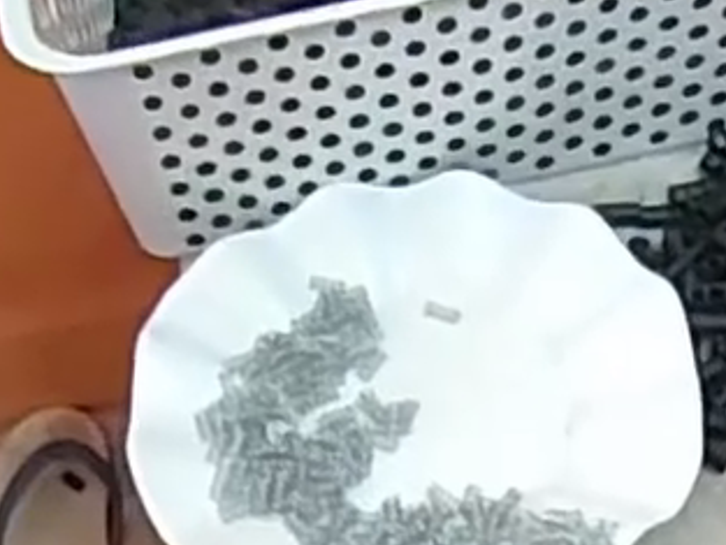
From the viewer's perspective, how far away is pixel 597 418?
0.49 m

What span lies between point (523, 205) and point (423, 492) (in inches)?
4.68

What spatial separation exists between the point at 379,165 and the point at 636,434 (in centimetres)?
14.0

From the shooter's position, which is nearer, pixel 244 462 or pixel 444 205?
pixel 244 462

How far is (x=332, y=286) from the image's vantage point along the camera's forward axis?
0.54 meters

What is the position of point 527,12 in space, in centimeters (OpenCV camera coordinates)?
(5.5, -8.7, 50.5)

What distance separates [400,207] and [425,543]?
0.464 feet

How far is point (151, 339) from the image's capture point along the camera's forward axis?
1.707 feet

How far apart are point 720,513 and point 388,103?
0.587ft

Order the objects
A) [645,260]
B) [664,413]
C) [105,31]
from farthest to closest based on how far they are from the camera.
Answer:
[105,31], [645,260], [664,413]

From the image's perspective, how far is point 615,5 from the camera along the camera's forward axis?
0.51 meters

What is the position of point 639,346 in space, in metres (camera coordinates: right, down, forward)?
(0.093, 0.025, 0.501)

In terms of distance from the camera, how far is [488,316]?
531 mm

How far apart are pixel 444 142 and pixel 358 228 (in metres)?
0.04

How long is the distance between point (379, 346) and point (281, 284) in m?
0.04

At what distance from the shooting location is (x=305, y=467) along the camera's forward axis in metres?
0.49

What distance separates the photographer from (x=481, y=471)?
49.0 cm

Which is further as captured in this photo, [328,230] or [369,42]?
[328,230]

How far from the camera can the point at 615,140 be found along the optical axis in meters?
0.56

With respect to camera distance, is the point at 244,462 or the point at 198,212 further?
the point at 198,212

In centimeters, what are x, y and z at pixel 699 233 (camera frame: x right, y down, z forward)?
(12.0, -1.4, 53.2)

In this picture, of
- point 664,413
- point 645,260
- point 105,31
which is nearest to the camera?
point 664,413

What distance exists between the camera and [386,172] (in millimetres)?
552
